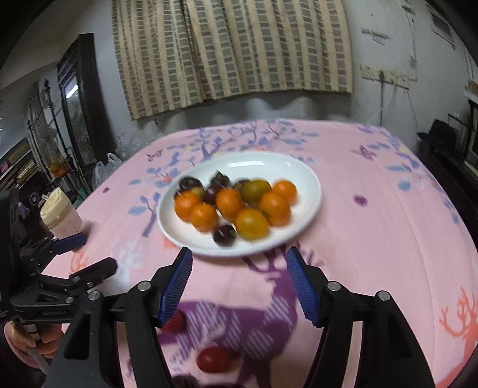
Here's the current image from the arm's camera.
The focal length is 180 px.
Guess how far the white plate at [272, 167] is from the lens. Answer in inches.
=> 13.5 inches
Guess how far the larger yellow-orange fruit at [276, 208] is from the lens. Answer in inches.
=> 8.5 inches
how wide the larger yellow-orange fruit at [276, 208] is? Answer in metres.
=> 0.033 metres
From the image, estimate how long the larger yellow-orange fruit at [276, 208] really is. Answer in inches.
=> 1.9 inches
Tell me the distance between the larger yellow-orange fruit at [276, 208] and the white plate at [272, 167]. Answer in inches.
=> 5.8 inches
